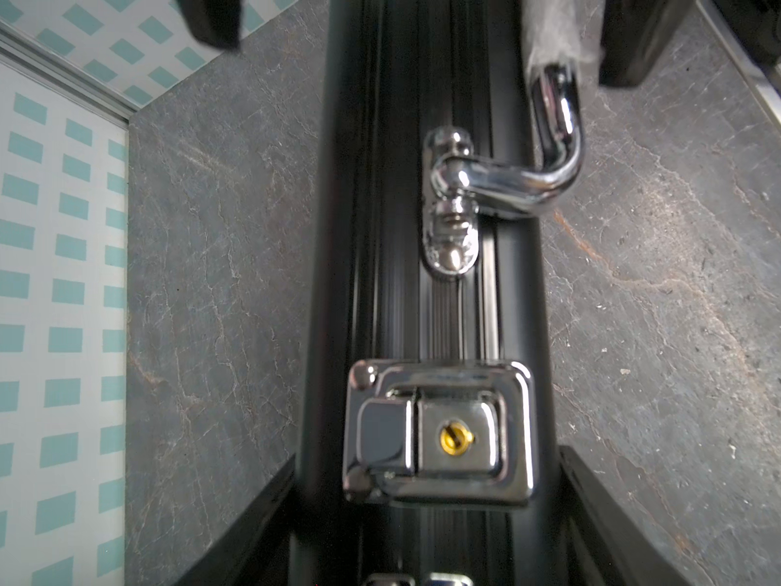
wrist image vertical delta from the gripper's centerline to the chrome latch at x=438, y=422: Up by 36 mm
